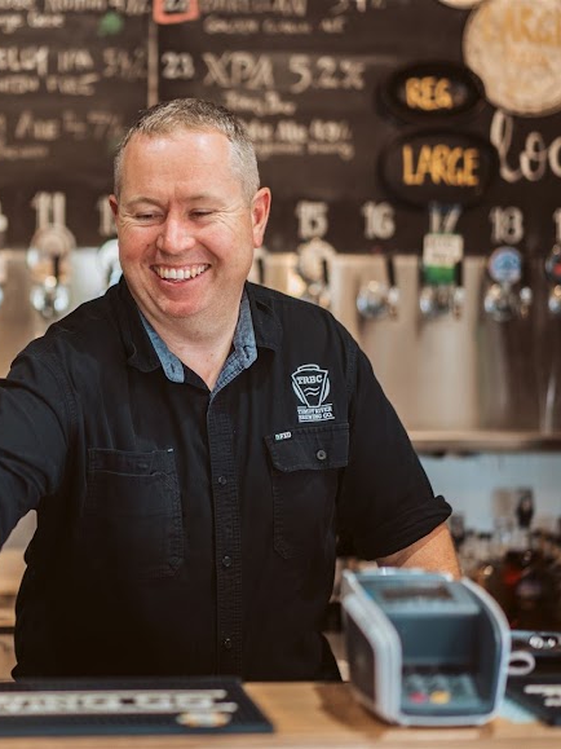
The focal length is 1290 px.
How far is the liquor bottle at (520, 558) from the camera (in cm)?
349.2
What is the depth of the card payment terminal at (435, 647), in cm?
146.5
